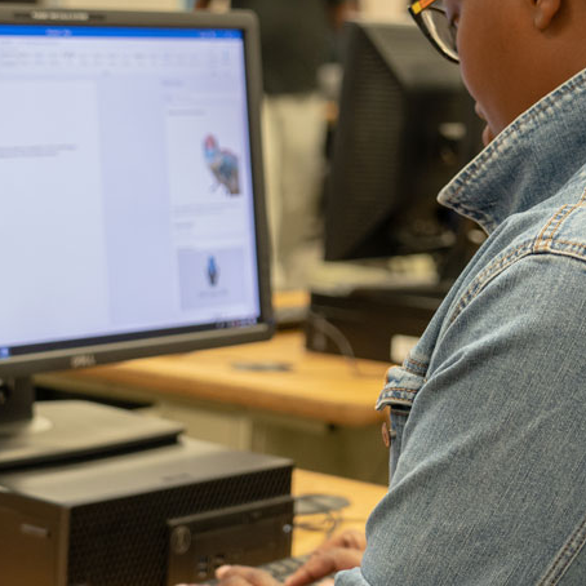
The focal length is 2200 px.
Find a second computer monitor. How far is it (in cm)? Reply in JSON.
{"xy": [395, 146], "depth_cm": 308.8}
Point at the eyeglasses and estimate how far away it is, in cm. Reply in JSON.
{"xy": [438, 14], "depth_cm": 197.3}
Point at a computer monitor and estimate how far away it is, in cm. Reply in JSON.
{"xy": [34, 207], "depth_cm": 222.6}
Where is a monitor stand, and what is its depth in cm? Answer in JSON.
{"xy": [21, 431], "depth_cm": 225.9}
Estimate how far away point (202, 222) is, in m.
2.38
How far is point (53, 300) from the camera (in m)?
2.24
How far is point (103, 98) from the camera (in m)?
2.29
